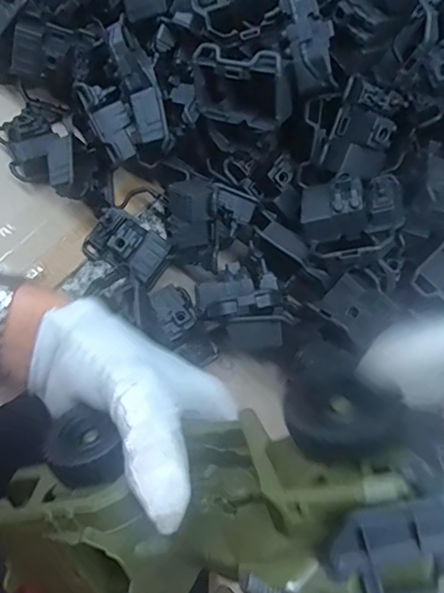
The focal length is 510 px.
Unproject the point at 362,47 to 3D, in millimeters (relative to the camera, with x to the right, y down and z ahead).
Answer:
(93, -167, 351)

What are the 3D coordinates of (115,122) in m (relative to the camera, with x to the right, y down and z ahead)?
(-0.086, -0.138, 0.399)

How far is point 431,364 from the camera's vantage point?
0.629 ft

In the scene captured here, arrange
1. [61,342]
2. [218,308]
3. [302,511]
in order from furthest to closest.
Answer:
[218,308]
[61,342]
[302,511]

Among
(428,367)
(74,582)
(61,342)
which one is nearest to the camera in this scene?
(428,367)

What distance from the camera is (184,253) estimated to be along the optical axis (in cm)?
40.2

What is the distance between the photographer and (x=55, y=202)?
1.389 ft

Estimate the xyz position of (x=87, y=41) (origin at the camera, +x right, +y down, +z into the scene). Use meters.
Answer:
(-0.113, -0.213, 0.418)

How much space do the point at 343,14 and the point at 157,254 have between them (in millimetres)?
207

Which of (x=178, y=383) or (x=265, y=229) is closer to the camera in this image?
(x=178, y=383)

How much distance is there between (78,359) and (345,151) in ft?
0.800

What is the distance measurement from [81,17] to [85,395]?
14.05 inches

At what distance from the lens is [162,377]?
22.0 centimetres

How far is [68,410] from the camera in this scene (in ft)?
0.805

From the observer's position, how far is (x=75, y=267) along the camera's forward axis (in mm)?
410

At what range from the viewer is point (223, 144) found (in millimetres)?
389

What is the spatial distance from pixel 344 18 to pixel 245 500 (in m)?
0.303

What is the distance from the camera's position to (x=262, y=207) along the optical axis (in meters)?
0.403

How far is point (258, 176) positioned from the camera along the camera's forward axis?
40.6cm

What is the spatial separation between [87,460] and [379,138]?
0.934ft

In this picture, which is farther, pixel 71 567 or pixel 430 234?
pixel 430 234

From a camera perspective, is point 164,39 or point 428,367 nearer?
point 428,367

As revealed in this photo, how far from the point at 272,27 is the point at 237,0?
34mm
